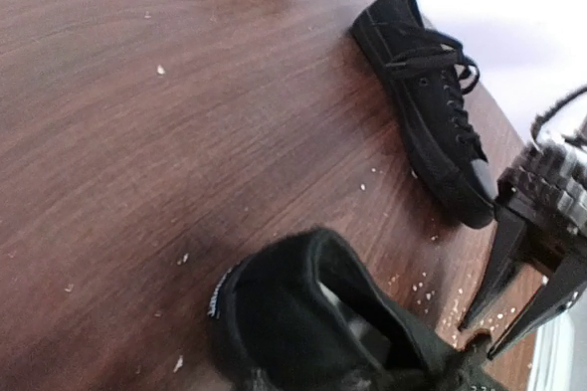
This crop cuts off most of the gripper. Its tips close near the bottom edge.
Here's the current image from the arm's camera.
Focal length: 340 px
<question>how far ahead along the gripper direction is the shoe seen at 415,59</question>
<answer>21.6 centimetres in the pointing direction.</answer>
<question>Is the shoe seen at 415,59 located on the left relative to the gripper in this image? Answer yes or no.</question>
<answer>No</answer>
